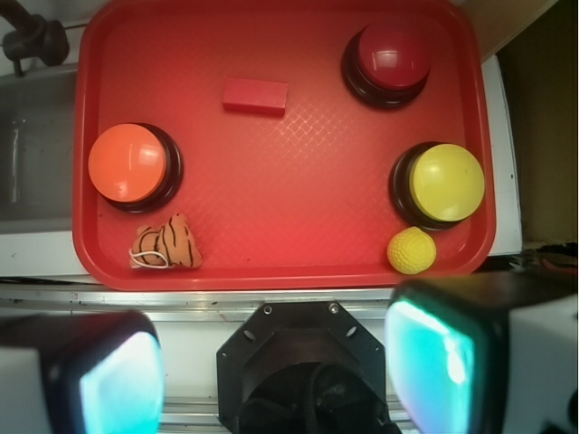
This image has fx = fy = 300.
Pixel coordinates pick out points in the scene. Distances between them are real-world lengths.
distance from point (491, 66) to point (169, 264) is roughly 41.2 centimeters
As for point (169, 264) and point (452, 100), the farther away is point (452, 100).
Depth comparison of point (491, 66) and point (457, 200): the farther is point (491, 66).
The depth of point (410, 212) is 29.0 centimeters.
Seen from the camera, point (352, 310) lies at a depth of 29.7 centimeters.
